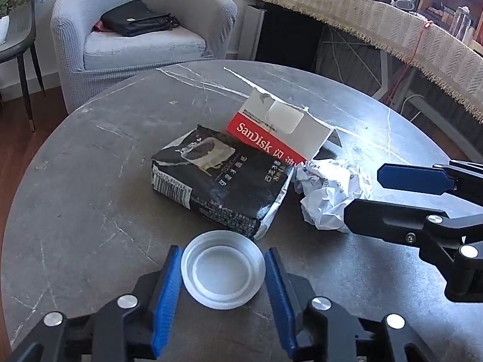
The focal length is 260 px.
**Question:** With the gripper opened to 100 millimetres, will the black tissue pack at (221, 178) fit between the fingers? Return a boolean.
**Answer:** true

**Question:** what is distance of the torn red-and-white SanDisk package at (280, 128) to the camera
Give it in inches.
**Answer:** Roughly 7.4 inches from the viewpoint.

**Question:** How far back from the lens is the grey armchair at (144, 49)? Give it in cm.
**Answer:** It's about 82.8 centimetres away.

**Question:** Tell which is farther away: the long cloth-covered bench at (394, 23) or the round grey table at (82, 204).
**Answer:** The long cloth-covered bench, I'd say.

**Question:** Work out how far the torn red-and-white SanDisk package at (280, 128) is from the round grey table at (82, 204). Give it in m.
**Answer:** Around 0.148 metres.

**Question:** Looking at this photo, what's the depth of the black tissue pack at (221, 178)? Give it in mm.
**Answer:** That's 143 millimetres.

